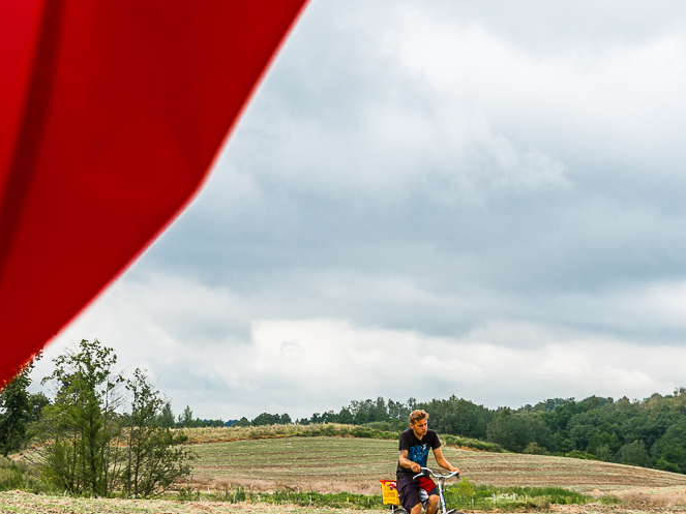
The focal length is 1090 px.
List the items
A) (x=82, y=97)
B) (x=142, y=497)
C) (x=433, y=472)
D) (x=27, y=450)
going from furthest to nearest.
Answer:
1. (x=27, y=450)
2. (x=142, y=497)
3. (x=433, y=472)
4. (x=82, y=97)

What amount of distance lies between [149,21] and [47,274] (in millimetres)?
604

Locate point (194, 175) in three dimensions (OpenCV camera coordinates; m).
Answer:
(-0.35, -0.19, 2.56)

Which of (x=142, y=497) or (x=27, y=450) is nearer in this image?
(x=142, y=497)

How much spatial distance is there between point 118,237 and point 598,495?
3973 cm

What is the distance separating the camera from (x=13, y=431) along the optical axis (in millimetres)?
56561

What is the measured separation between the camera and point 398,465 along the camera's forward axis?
1468 centimetres

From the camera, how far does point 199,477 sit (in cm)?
5112

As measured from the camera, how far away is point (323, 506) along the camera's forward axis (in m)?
33.1

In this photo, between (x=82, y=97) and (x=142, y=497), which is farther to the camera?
(x=142, y=497)

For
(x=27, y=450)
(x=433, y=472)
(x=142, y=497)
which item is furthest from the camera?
(x=27, y=450)

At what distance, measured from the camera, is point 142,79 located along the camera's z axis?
2.45 m

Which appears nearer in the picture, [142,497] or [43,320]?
[43,320]

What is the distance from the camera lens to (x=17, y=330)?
7.85ft

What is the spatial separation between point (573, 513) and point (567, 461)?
35939 mm

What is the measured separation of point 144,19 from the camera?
7.96 feet

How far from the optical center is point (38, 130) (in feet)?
7.65

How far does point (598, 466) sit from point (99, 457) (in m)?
35.3

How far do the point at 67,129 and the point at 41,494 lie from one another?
37.6 metres

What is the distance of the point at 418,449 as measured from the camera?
14.5 meters

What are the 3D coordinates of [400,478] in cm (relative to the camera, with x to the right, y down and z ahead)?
(79, 301, 1477)

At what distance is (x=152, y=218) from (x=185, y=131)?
0.71 feet

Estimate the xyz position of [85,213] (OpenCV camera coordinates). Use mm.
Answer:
(-567, -95, 2414)
